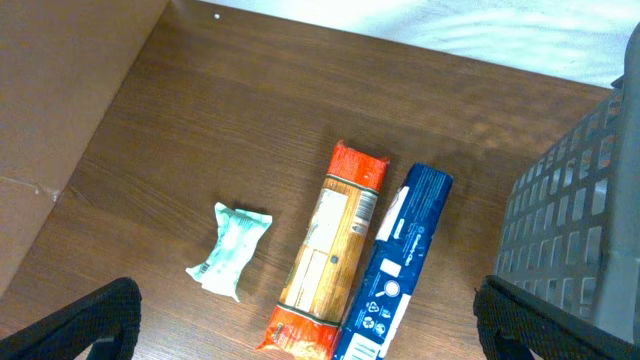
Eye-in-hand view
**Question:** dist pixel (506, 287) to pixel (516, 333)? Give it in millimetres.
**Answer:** 13 mm

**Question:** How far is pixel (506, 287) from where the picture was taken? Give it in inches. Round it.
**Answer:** 3 in

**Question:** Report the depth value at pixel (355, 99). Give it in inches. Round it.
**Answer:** 21 in

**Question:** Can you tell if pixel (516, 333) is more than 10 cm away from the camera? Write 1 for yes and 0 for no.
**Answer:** 0

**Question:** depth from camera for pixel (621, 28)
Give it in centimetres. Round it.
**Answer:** 41 cm

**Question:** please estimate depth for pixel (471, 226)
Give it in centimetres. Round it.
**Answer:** 45 cm

